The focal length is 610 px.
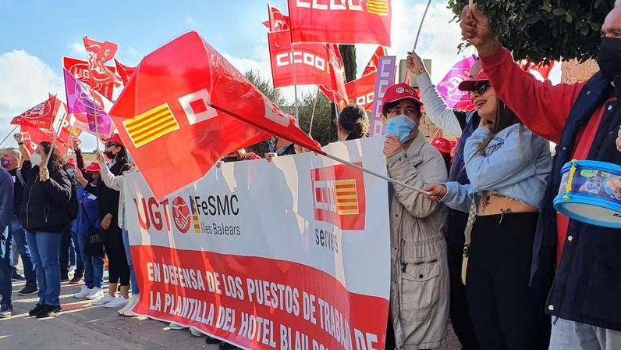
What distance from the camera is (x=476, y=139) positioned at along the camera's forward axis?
3139 mm

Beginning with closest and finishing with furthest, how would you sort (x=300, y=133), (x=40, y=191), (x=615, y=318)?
1. (x=615, y=318)
2. (x=300, y=133)
3. (x=40, y=191)

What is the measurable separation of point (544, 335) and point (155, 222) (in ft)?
16.2

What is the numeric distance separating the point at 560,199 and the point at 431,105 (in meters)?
2.59

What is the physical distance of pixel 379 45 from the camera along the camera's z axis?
6.31m

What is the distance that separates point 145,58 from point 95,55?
6.98 m

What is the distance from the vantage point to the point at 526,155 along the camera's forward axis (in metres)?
2.86

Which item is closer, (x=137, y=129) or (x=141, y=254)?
(x=137, y=129)

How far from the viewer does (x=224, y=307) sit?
580 centimetres

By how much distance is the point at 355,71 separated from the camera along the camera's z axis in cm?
2578

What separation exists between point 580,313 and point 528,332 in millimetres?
736

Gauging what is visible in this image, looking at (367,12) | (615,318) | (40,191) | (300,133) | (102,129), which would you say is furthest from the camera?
(102,129)

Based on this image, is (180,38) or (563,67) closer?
(180,38)

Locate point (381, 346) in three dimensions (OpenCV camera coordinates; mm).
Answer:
(370, 897, 3138)

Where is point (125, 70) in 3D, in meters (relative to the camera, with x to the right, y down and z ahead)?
(-2.99, -1.69, 10.09)

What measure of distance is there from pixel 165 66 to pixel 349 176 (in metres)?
1.25

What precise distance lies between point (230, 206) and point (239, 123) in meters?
1.90

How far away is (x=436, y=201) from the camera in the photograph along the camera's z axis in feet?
10.5

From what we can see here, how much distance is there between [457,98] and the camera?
755 cm

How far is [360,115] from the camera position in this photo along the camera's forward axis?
4.49 m

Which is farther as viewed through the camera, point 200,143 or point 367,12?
point 367,12

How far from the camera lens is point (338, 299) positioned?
3736 mm

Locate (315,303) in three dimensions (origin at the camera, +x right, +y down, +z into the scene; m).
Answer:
(0.04, 0.90, 4.24)
